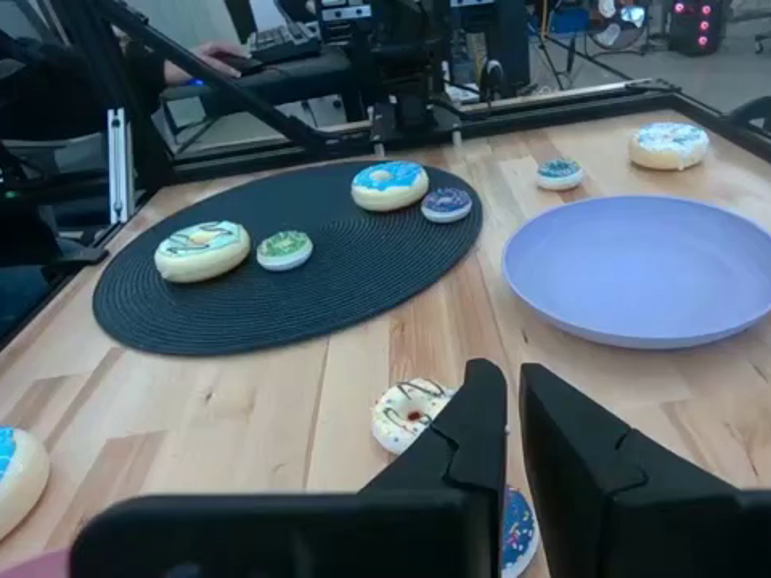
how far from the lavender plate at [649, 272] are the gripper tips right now I estimate 31.4 centimeters.
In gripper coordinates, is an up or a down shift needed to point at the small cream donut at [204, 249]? Go down.
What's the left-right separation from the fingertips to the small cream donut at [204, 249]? 24.1 centimeters to the left, more or less.
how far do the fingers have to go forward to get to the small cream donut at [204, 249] Looks like 35.5 centimeters.
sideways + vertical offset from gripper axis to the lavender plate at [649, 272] Move the gripper 13.1 centimeters to the right and 6.6 centimeters down.
